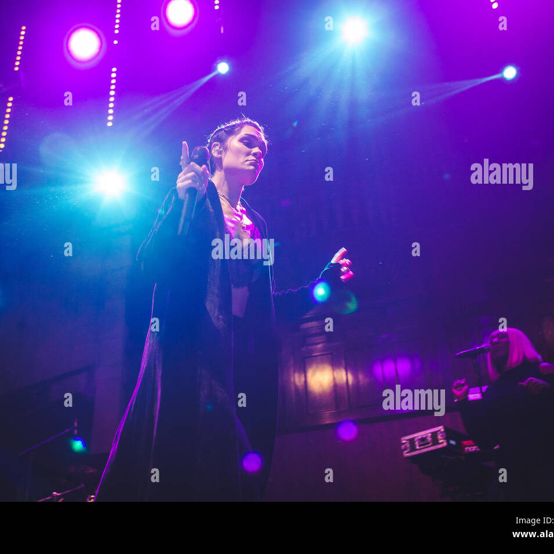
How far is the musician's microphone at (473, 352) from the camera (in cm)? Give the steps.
Edge pixels: (455, 357), (488, 348)
Physical span across the view ~ 27.7 cm
Span in pixels = sqrt((488 - 455)**2 + (357 - 348)**2) = 34 px
Focal length ~ 510 px
Distance from the camera = focal length * physical span / span in pixels = 510 * 27.7 / 34 = 415.5 cm
